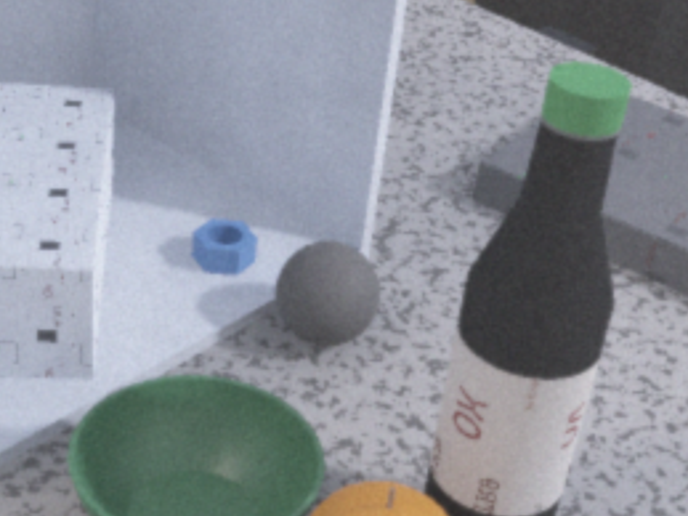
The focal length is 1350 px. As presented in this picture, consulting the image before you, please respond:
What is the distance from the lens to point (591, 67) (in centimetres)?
51.4

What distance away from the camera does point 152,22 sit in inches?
33.66

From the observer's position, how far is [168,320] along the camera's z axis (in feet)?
2.386

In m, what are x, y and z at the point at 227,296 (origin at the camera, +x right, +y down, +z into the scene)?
(-0.065, 0.021, 0.752)

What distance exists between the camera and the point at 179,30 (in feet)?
2.762

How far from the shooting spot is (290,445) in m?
0.624

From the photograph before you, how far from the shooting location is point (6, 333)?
2.155 feet

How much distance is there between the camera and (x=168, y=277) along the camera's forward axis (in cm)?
76.1

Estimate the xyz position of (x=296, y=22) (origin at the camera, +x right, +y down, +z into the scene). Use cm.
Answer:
(-2.7, -13.3, 77.6)

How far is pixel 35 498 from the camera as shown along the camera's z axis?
61.4cm
